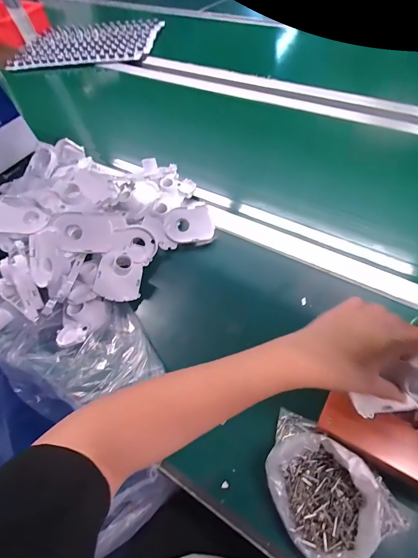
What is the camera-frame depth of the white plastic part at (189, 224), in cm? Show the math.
Edges: (163, 225), (214, 225)
Actual size across the line of sight ~ 9.3 cm
Apparent size = 214 - 163 = 51 px
Focal length ~ 310 px
Depth = focal length * actual size / apparent size = 310 * 9.3 / 51 = 56.5 cm
